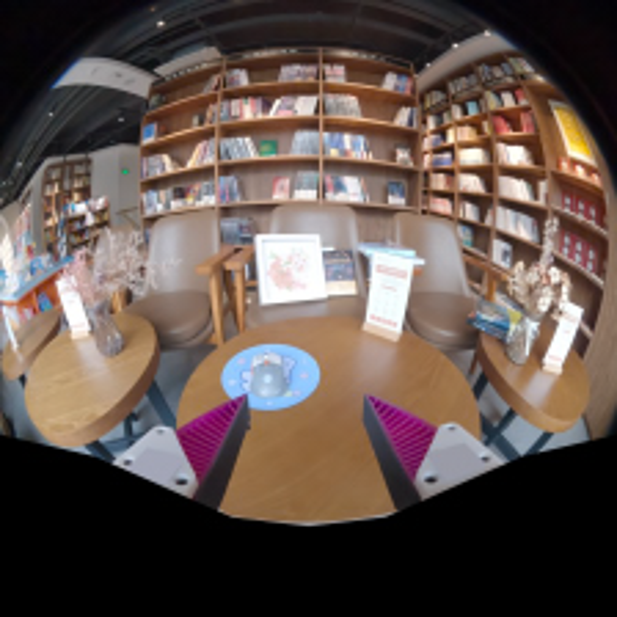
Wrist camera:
(1) Estimate how far the point at [411, 232] lies from the point at [205, 119] in the physical scene.
Solution: They're about 6 ft apart.
(2) Estimate how far the point at [425, 125] lies from the point at [191, 188] in the physical scene.
Solution: They're about 12 ft apart.
(3) Estimate how far the point at [472, 279] lies from the point at [183, 161] in the physical scene.
Solution: They're about 12 ft apart.
(4) Range to the point at [472, 279]?
Solution: The camera is 9 ft from the point at [472, 279].
(5) From this vantage point, how far off is the point at [205, 119]?
Solution: Estimated at 5 ft.
(6) What's the distance from my viewpoint to the point at [183, 161]?
Solution: About 6 ft.
(7) What's the depth to the point at [425, 125]?
Solution: 9 ft or so.
